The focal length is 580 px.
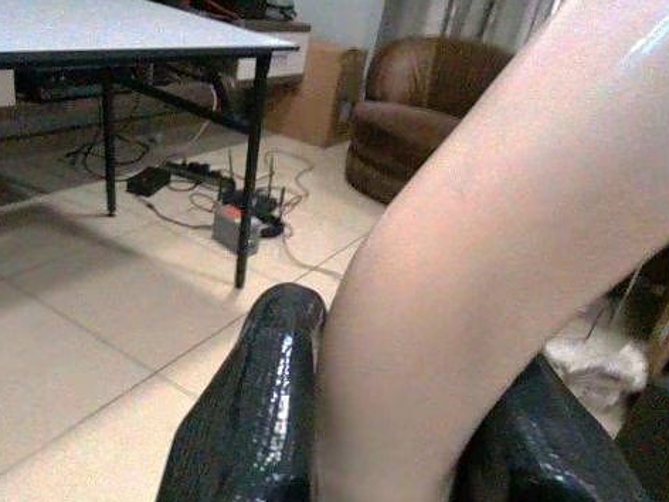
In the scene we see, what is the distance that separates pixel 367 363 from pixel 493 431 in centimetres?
1.6

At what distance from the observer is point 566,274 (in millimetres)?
61

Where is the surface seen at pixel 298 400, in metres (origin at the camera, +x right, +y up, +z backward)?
(-0.004, -0.016, -0.062)

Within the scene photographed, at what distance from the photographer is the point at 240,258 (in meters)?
1.423

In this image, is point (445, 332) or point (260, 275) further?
point (260, 275)

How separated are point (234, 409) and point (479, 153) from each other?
1.49 inches

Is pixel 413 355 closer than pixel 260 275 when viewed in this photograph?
Yes

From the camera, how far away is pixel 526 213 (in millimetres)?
58

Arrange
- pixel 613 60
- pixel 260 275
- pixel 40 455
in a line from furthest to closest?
1. pixel 260 275
2. pixel 40 455
3. pixel 613 60

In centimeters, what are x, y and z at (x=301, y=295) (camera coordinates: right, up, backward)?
(-0.5, -0.7, -8.4)

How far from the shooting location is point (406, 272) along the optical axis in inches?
2.51

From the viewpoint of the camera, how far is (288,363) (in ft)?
0.219

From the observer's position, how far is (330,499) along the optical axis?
0.076 m

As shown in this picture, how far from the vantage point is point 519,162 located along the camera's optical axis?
0.192 feet

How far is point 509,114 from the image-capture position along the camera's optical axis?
6.1 cm

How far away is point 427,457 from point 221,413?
2.5 cm
